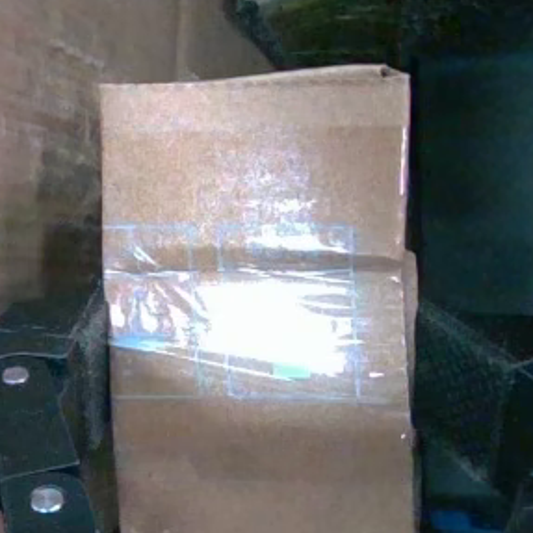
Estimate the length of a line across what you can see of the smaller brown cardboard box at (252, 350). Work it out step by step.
Real span ≈ 5.1 cm
Opposite edges: (112, 353), (405, 347)
Span in pixels = √((405 − 112)² + (353 − 347)²) = 293 px
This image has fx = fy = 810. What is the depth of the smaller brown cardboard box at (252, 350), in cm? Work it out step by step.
Distance = focal length × real span ÷ span in pixels = 810 × 5.1 ÷ 293 = 14.1 cm
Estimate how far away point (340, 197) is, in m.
0.14
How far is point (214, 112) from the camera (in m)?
0.14
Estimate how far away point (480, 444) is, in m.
0.13
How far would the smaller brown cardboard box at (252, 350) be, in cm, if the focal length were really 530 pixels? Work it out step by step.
Distance = focal length × real span ÷ span in pixels = 530 × 5.1 ÷ 293 = 9.2 cm
